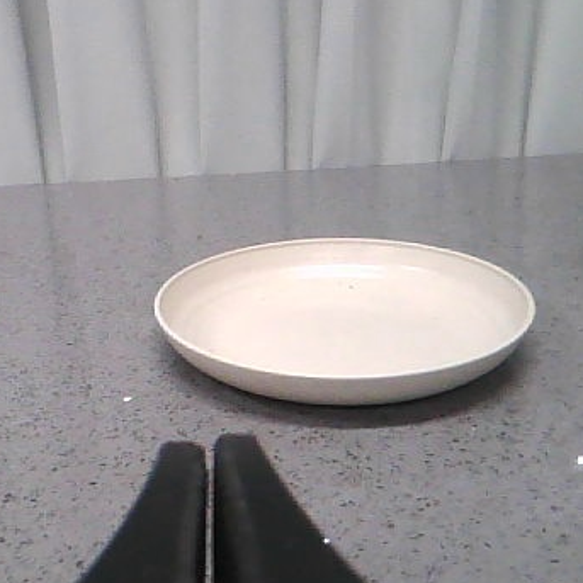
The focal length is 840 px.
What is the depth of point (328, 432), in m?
0.37
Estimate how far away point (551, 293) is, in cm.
51.1
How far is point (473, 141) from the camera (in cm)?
86.6
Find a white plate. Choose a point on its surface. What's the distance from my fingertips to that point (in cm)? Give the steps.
Where the fingertips would meet: pixel (204, 496), depth ≈ 12.0 cm
White plate: pixel (320, 320), depth ≈ 47.6 cm
Ahead = object depth - fingertip depth = 47.6 - 12.0 = 35.6 cm
Right of the fingertips ≈ 6.6 cm
Down from the fingertips ≈ -1.1 cm
Distance = √(ahead² + right² + down²) = √(35.6² + 6.6² + (-1.1)²) = 36.2 cm
